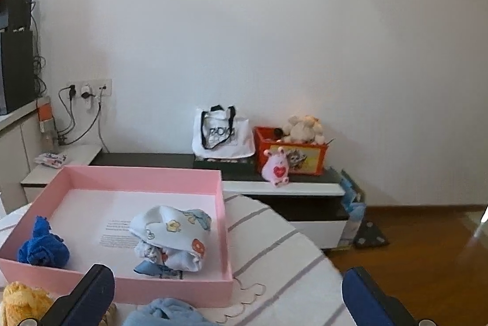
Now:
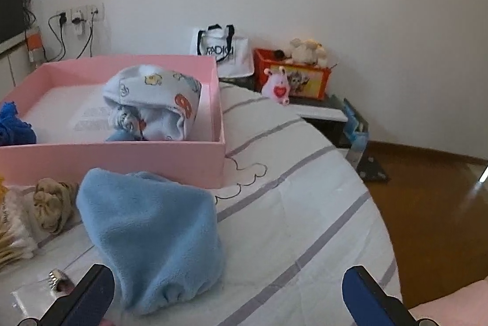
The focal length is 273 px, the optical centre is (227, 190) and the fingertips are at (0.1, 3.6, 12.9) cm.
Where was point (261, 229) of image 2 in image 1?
out of view
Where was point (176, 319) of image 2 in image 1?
out of view
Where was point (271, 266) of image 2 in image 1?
out of view
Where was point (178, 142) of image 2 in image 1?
[195, 279]
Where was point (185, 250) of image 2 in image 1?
out of view
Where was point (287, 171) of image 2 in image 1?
[281, 288]
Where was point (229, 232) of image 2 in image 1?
out of view
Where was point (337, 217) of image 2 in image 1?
out of view
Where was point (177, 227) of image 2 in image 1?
out of view
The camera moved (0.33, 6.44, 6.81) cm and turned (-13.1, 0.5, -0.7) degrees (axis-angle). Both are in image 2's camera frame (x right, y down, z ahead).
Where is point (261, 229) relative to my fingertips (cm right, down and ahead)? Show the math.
Match in image 1: out of view, so can't triangulate
Depth by eye ≈ 20.7 cm
Right of the camera = (x - centre x) · depth / focal length = (261 - 227) · 20.7 / 273 = 2.6 cm
Down from the camera = (y - centre y) · depth / focal length = (229 - 190) · 20.7 / 273 = 3.0 cm
Offset = (right, down, depth) - fingertips = (2.6, 3.0, 20.7) - (0.1, 3.6, 12.9) = (2.5, -0.6, 7.8) cm
Would closing now pinch that exact spot? no
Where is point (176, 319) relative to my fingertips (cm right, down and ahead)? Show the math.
Match in image 1: out of view, so can't triangulate
Depth by eye ≈ 14.7 cm
Right of the camera ≈ -3.0 cm
Down from the camera ≈ 7.6 cm
Offset = (right, down, depth) - fingertips = (-3.0, 7.6, 14.7) - (0.1, 3.6, 12.9) = (-3.1, 4.0, 1.8) cm
Would closing now pinch that exact spot? no
